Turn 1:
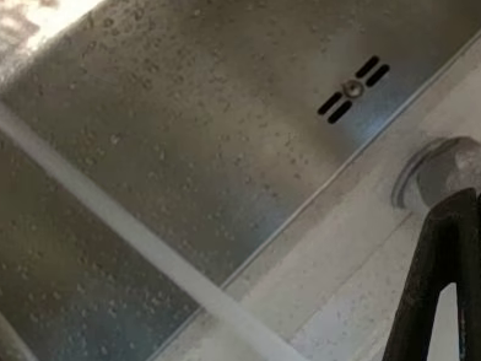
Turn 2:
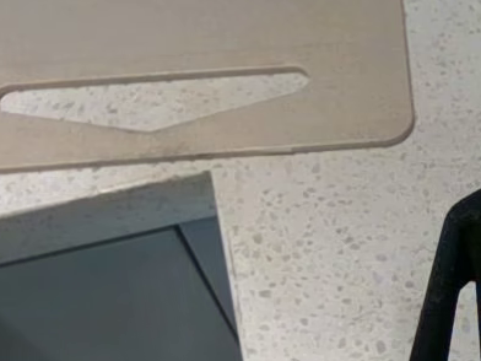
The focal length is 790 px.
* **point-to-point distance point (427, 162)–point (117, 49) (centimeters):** 16.0
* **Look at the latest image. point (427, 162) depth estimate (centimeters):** 34.8
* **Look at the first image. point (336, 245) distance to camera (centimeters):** 44.4
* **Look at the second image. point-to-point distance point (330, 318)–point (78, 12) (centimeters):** 20.9
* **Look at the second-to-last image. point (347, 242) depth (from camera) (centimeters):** 45.0
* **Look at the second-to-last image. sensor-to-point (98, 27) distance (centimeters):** 48.4
